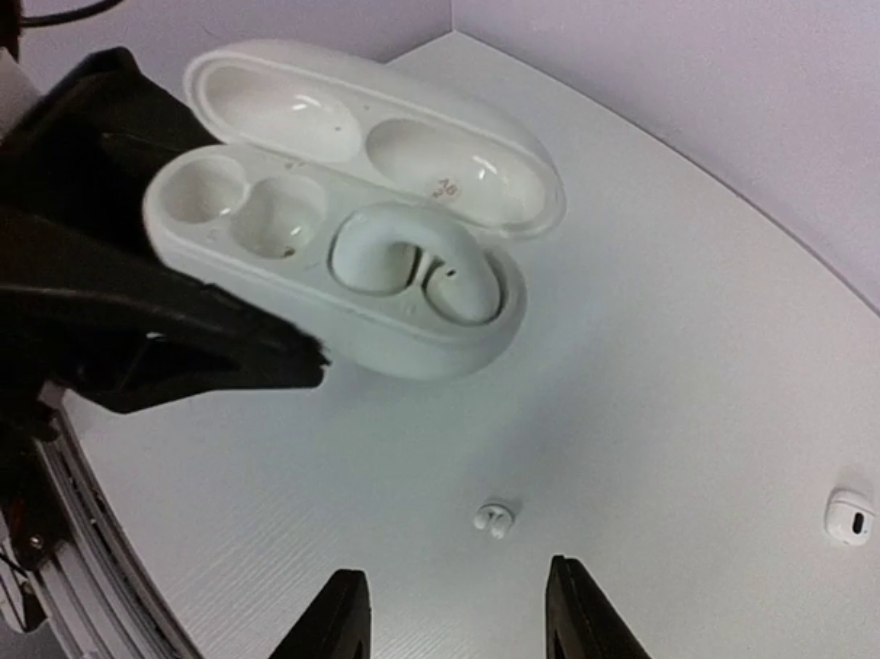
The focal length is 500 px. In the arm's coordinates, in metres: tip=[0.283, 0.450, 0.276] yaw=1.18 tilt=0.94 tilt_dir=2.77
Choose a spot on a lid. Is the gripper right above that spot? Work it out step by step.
Lid: pixel (308, 103)
Spot straight below the gripper: (463, 582)
Error right in the image ≈ -0.019 m
Error up in the image ≈ 0.068 m
Image right, in the arm's axes = (cos(yaw), sin(yaw)) = (cos(1.18), sin(1.18)) = (0.381, 0.925)
Image up, in the arm's axes = (-sin(yaw), cos(yaw)) = (-0.925, 0.381)
Move = error right * image right + error up * image up = -0.019 * (0.381, 0.925) + 0.068 * (-0.925, 0.381) = (-0.070, 0.008) m
New position = tip + move = (0.283, 0.450) + (-0.070, 0.008) = (0.213, 0.458) m
Length of the move = sqrt((-0.070)^2 + 0.008^2) = 0.070 m
Lined up (within 0.02 m)? 0.070 >= 0.02, so no
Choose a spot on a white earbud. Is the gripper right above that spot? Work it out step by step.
White earbud: pixel (379, 243)
Spot straight below the gripper: (463, 582)
Error right in the image ≈ -0.007 m
Error up in the image ≈ 0.047 m
Image right, in the arm's axes = (cos(yaw), sin(yaw)) = (cos(1.18), sin(1.18)) = (0.381, 0.925)
Image up, in the arm's axes = (-sin(yaw), cos(yaw)) = (-0.925, 0.381)
Move = error right * image right + error up * image up = -0.007 * (0.381, 0.925) + 0.047 * (-0.925, 0.381) = (-0.046, 0.011) m
New position = tip + move = (0.283, 0.450) + (-0.046, 0.011) = (0.237, 0.461) m
Length of the move = sqrt((-0.046)^2 + 0.011^2) = 0.047 m
Lined up (within 0.02 m)? 0.047 >= 0.02, so no
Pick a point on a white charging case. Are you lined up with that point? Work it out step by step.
White charging case: pixel (330, 134)
Spot straight below the gripper: (463, 582)
Error right in the image ≈ -0.016 m
Error up in the image ≈ 0.065 m
Image right, in the arm's axes = (cos(yaw), sin(yaw)) = (cos(1.18), sin(1.18)) = (0.381, 0.925)
Image up, in the arm's axes = (-sin(yaw), cos(yaw)) = (-0.925, 0.381)
Move = error right * image right + error up * image up = -0.016 * (0.381, 0.925) + 0.065 * (-0.925, 0.381) = (-0.066, 0.010) m
New position = tip + move = (0.283, 0.450) + (-0.066, 0.010) = (0.217, 0.460) m
Length of the move = sqrt((-0.066)^2 + 0.010^2) = 0.067 m
Lined up (within 0.02 m)? 0.067 >= 0.02, so no
